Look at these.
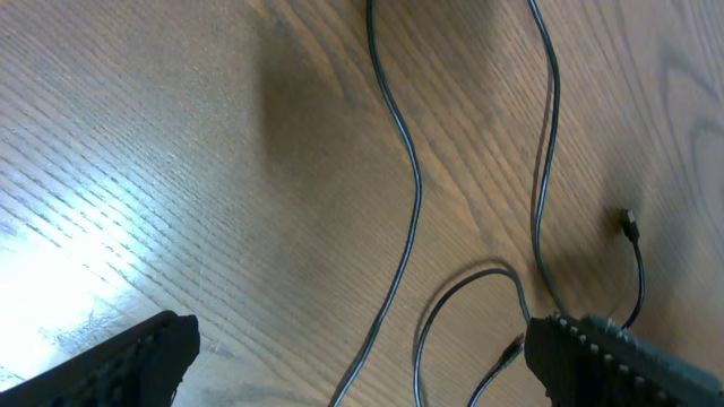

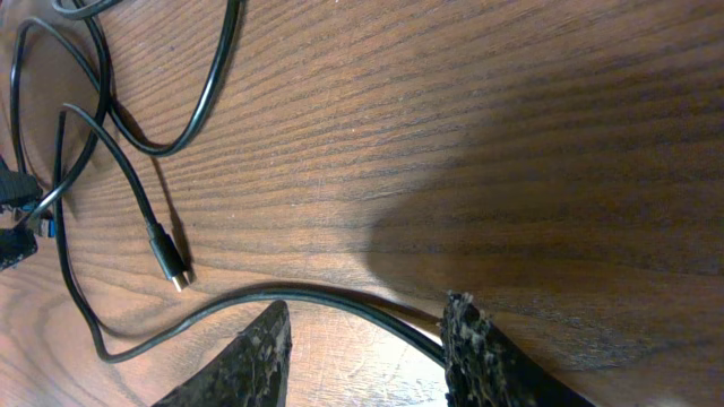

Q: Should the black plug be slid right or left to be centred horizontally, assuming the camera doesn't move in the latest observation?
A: right
